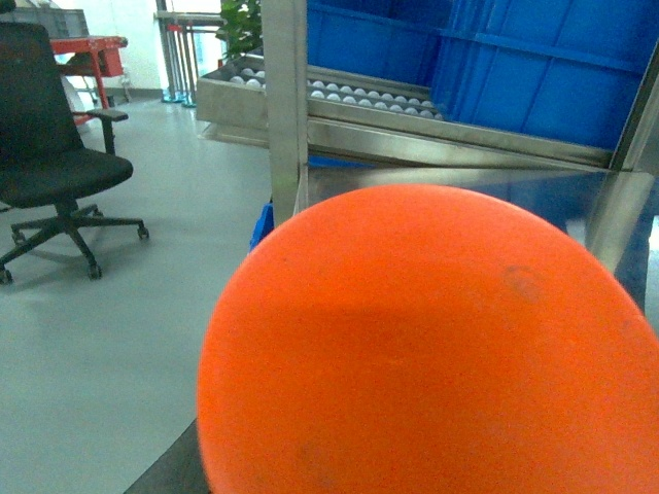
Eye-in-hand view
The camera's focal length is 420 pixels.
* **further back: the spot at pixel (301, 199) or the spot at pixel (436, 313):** The spot at pixel (301, 199)
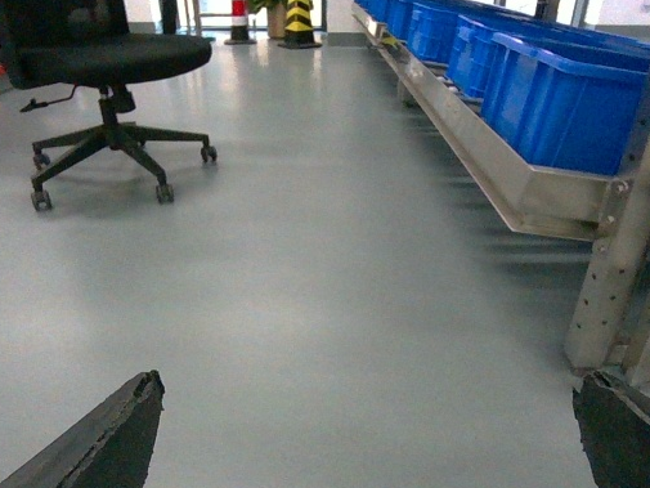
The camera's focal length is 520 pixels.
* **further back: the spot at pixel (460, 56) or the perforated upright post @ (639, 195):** The spot at pixel (460, 56)
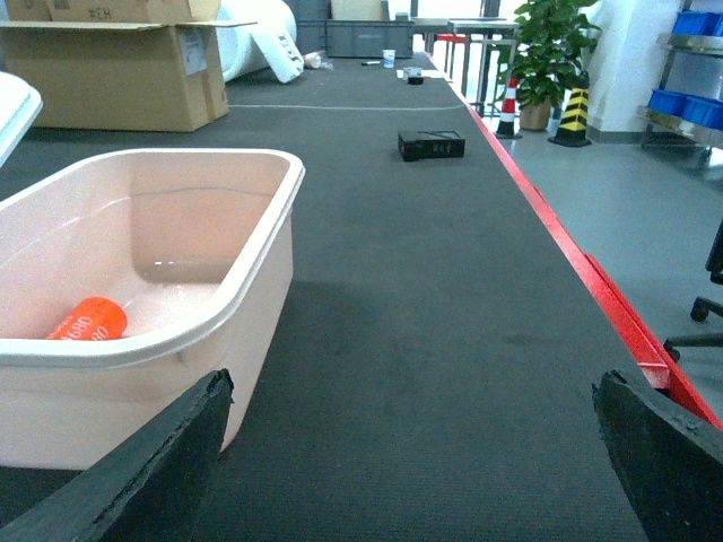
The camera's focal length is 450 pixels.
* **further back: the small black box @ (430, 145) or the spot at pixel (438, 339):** The small black box @ (430, 145)
